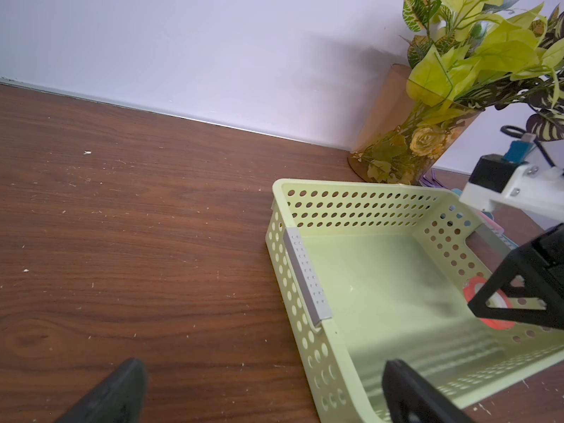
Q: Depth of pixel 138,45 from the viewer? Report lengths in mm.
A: 385 mm.
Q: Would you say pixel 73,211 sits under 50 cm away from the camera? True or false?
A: True.
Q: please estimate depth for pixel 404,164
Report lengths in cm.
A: 46.8 cm.
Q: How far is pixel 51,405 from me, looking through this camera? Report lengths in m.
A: 0.143 m.
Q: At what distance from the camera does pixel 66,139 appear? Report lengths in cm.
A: 32.7 cm.
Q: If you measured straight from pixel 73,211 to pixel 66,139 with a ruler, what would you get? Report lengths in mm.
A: 145 mm.
